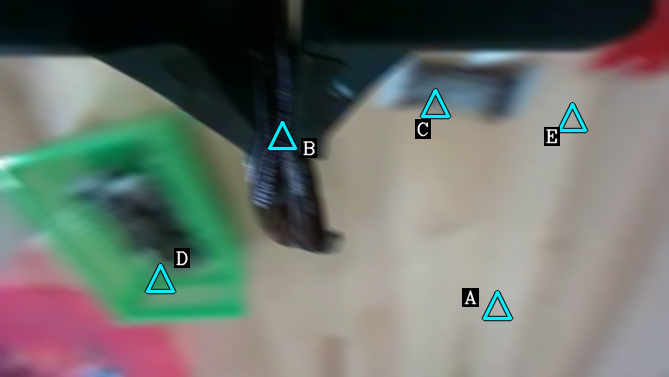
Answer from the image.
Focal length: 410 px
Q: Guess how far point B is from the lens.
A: Somewhere near 3.9 inches.
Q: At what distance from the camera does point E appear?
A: That's 9.2 inches.
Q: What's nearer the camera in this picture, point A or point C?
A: That's point C.
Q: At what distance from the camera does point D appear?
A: It's roughly 12.7 inches from the lens.
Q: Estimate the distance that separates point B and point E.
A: About 7.8 inches.
